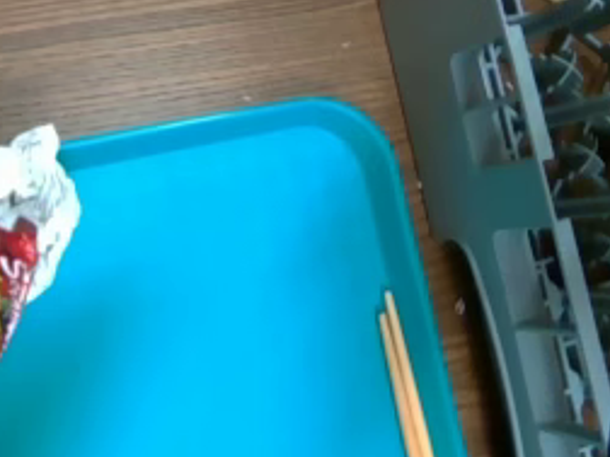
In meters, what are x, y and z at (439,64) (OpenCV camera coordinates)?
(0.074, -0.091, 0.436)

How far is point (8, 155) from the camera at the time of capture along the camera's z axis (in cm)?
34.6

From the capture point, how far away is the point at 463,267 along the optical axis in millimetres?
478

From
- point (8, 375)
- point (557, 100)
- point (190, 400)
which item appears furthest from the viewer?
point (557, 100)

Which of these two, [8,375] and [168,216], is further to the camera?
[168,216]

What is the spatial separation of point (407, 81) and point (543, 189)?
11.4cm

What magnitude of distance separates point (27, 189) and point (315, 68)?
0.185m

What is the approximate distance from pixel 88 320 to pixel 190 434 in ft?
0.262

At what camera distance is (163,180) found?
1.373ft

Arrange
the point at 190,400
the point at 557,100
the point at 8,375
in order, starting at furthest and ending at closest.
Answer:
the point at 557,100
the point at 190,400
the point at 8,375

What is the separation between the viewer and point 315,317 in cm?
44.5

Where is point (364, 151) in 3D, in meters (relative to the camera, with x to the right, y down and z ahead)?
(0.033, -0.045, 0.454)

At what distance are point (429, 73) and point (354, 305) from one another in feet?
0.451

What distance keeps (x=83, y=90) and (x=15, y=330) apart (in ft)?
0.421

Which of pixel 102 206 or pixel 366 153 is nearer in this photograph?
pixel 102 206

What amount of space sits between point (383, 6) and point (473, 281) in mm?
173

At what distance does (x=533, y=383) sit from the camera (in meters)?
0.427

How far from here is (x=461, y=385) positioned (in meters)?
0.474

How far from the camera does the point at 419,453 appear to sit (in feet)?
1.511

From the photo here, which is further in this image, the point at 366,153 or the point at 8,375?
the point at 366,153

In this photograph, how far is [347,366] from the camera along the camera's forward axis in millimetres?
450

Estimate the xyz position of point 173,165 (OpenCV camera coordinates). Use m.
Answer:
(-0.072, -0.034, 0.420)

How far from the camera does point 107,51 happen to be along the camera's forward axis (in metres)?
0.413
